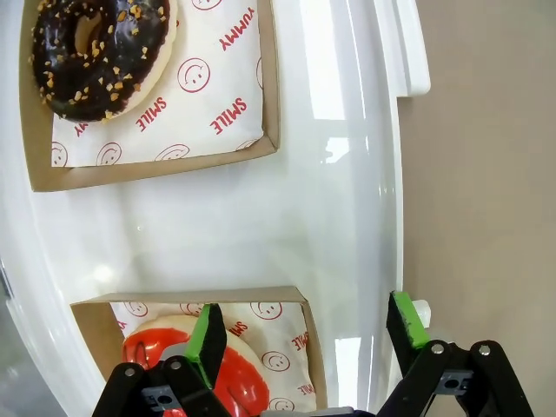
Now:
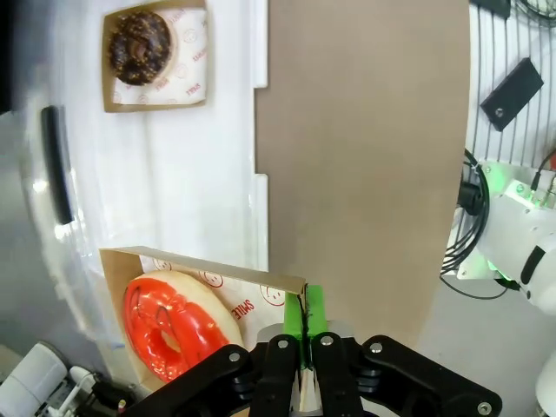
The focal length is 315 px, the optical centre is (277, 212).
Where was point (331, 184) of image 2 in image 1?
[517, 286]
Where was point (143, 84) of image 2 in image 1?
[107, 116]
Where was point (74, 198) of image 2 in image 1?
[31, 339]
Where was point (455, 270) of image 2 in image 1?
out of view
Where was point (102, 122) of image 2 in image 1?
[44, 206]
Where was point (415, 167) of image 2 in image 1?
out of view
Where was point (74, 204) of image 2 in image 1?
[34, 348]
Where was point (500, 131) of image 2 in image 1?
out of view
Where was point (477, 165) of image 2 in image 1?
out of view
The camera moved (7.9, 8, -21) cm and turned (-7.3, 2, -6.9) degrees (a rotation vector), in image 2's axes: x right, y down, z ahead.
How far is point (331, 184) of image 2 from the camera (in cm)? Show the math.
In image 1: (517, 286)
Lens distortion: too large to triangulate
Depth ≈ 38.0 cm
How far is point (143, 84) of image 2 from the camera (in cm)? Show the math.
In image 1: (107, 116)
Lens distortion: too large to triangulate
Depth ≈ 33.2 cm
